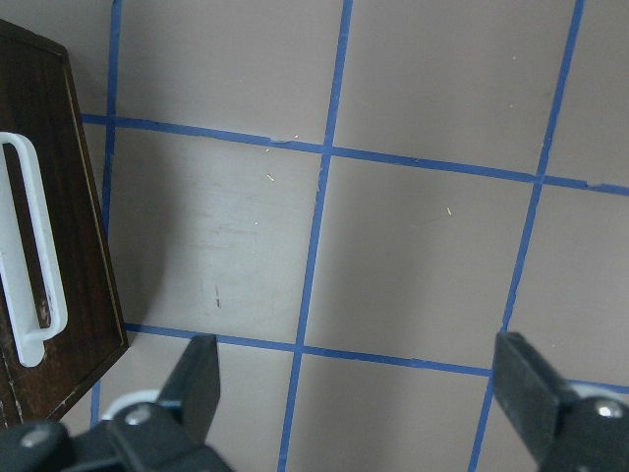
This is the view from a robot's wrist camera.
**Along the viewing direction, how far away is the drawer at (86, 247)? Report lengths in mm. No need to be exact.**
approximately 476 millimetres

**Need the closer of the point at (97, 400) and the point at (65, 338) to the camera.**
the point at (65, 338)

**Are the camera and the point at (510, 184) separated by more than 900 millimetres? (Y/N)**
N

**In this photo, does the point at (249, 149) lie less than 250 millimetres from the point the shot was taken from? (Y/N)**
N

